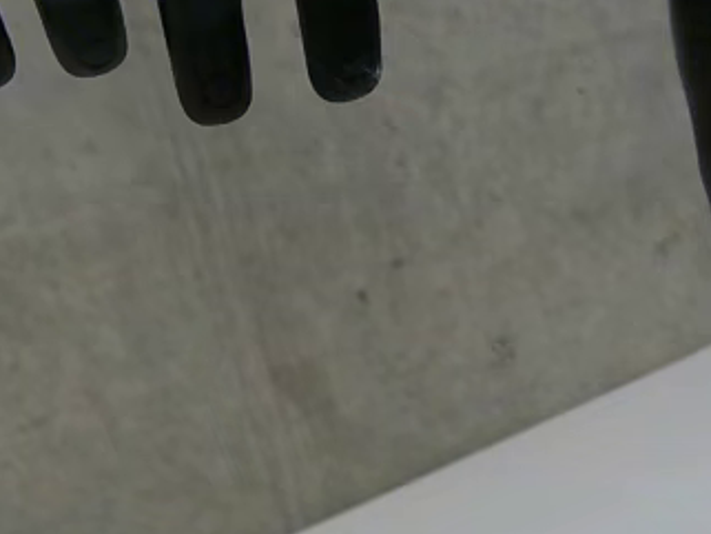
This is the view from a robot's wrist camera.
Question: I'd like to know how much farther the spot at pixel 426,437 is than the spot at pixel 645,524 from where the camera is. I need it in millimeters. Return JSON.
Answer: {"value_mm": 154}

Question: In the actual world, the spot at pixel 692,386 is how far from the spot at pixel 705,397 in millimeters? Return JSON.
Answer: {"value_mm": 35}

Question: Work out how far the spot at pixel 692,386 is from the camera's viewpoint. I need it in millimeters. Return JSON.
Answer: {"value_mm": 730}

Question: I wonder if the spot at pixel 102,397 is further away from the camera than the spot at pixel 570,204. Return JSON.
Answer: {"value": false}

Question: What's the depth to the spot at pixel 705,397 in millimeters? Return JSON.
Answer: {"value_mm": 695}

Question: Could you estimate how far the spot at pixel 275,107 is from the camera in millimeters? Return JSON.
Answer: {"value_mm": 645}

